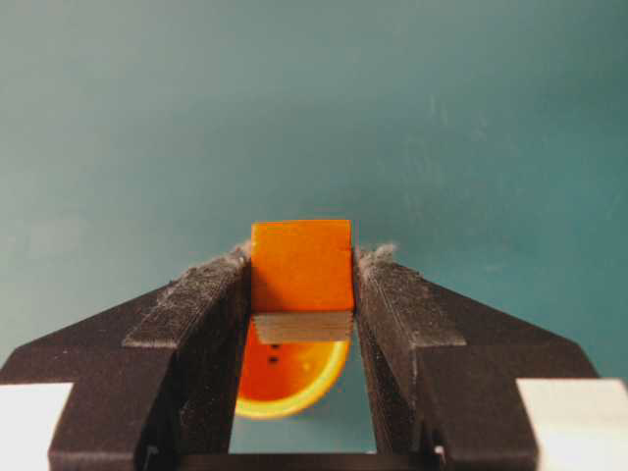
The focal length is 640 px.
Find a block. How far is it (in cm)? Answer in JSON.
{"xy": [301, 287], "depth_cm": 14.1}
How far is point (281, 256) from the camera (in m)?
0.14
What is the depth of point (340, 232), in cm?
14.7
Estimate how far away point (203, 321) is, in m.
0.11
